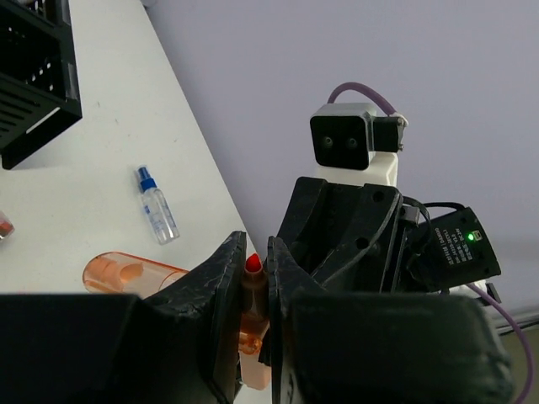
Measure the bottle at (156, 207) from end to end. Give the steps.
Physical size ≈ 13.0 cm
Edge pixels: (139, 167), (170, 241)
Size in the image = sqrt((170 - 139)^2 + (241 - 167)^2) = 80 px
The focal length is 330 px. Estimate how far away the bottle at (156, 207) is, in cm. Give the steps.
Depth = focal length * physical size / size in the image = 330 * 13.0 / 80 = 53.6 cm
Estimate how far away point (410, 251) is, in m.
0.26
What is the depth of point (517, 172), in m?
0.65
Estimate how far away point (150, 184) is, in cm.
53.4
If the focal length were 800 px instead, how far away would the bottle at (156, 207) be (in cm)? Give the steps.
Depth = focal length * physical size / size in the image = 800 * 13.0 / 80 = 130.0 cm
